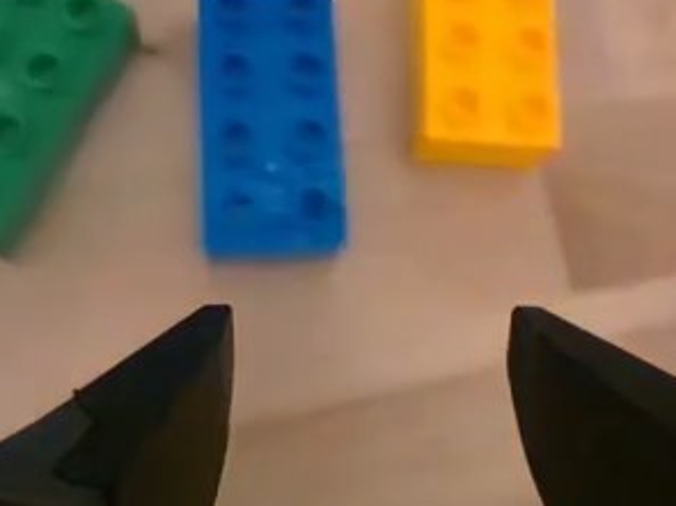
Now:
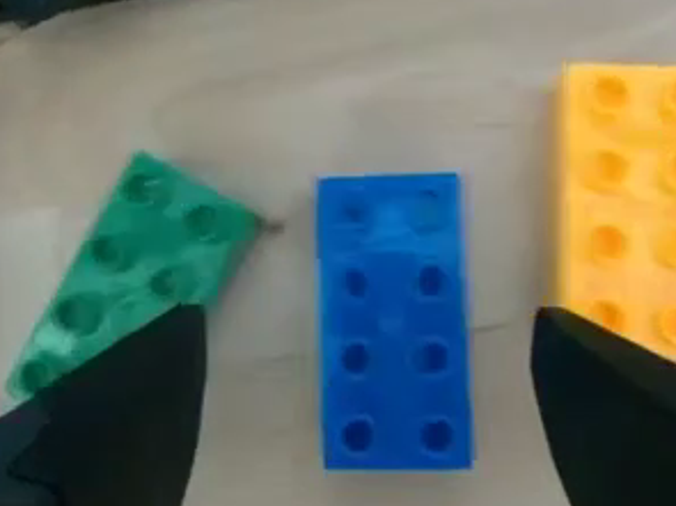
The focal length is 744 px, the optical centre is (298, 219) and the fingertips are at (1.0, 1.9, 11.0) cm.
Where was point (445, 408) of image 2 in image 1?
[323, 178]
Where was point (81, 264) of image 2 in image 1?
out of view
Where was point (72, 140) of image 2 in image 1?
out of view
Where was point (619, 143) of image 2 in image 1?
out of view
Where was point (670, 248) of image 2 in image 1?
[517, 43]
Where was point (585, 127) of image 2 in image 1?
out of view
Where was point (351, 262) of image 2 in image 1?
[231, 48]
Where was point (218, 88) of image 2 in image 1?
out of view
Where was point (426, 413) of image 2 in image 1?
[306, 181]
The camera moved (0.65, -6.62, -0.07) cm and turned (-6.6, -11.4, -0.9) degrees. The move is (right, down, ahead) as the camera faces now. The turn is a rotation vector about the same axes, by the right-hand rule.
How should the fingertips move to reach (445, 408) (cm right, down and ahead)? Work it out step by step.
Match in image 1: (323, 178)
Lens distortion: small
With the camera's turn undone = (323, 178) rotated by (6.6, 11.4, 0.9) degrees = (477, 90)
Shift in y = 90 - 408 = -318 px
Pixels from centre = 90 - 219 = -129 px
Depth = (focal length · move down - pixels from centre · move ahead) / shift = (744 · (-6.62) - (-129) · (-0.07)) / (-318) = (-4925.28 - 9.03) / (-318) = -4934.31 / (-318) = 15.5 cm
Right of the camera = (x - centre x) · depth / focal length = (445 - 298) · 15.5 / 744 = 3.1 cm
Down from the camera = (y - centre y) · depth / focal length = (408 - 219) · 15.5 / 744 = 3.9 cm
From the fingertips = (right, down, depth) - fingertips = (3.1, 3.9, 15.5) - (1.0, 1.9, 11.0) = (2.1, 2.0, 4.5) cm
Would closing now pinch that exact spot? no
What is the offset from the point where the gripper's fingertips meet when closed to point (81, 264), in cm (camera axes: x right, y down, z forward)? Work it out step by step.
Match in image 1: out of view, so can't triangulate
Depth ≈ 16.9 cm
Right of the camera = (x - centre x) · depth / focal length = (81 - 298) · 16.9 / 744 = -4.9 cm
Down from the camera = (y - centre y) · depth / focal length = (264 - 219) · 16.9 / 744 = 1.0 cm
From the fingertips = (right, down, depth) - fingertips = (-4.9, 1.0, 16.9) - (1.0, 1.9, 11.0) = (-5.9, -0.9, 5.9) cm
Would closing now pinch that exact spot? no
